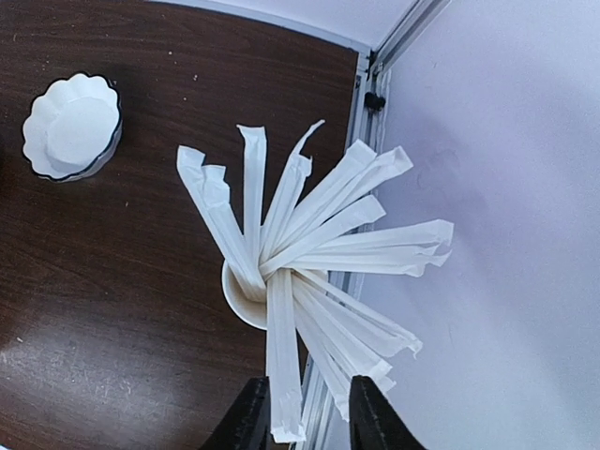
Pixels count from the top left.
**What's the spatial distance between the surface at (430, 24) and the surface at (227, 46)? Roughly is fine.**
It's about 29 cm.

**depth of the surface at (430, 24)
Roughly is fine.**
About 36 cm from the camera.

**From the camera, how far is the surface at (216, 25)? Roughly is fine.**
Maybe 40 cm.

